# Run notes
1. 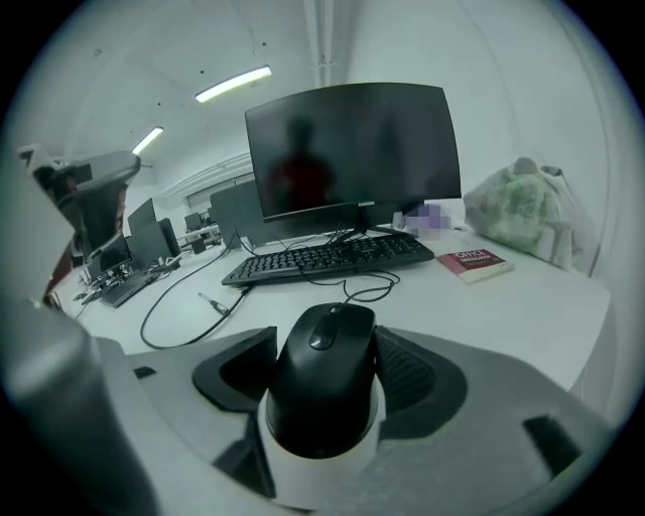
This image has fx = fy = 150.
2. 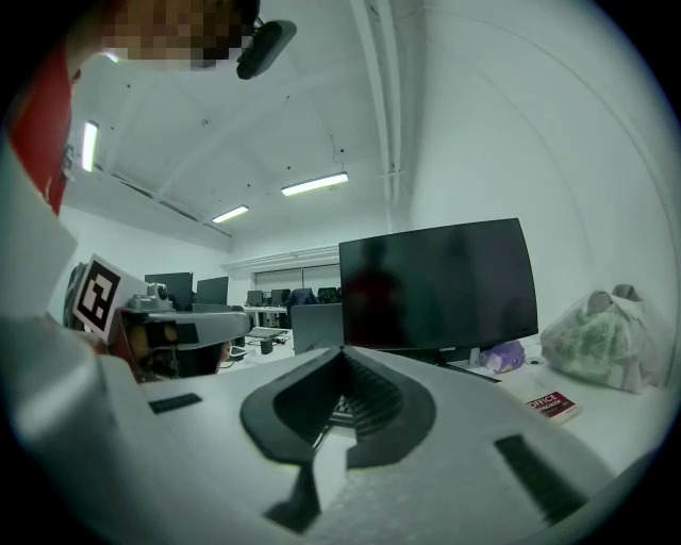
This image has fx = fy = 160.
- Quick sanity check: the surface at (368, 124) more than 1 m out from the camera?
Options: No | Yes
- Yes
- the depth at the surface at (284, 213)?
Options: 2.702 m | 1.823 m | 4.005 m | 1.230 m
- 4.005 m
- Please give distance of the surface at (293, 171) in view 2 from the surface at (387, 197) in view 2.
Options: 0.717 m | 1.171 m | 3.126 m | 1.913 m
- 1.913 m
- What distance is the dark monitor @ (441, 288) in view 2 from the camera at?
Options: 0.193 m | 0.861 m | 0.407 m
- 0.407 m
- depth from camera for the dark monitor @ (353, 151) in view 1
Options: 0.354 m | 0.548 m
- 0.354 m
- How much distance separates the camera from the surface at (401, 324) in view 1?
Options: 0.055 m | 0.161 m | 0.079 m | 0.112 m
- 0.161 m
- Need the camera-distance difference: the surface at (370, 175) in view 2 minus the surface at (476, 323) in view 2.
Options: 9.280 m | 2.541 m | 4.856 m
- 2.541 m
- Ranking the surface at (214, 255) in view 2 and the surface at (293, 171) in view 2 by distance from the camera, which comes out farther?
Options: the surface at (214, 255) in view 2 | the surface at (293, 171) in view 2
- the surface at (214, 255) in view 2
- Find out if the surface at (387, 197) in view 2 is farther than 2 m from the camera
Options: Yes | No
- Yes
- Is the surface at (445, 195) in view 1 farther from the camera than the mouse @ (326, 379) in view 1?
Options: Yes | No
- Yes
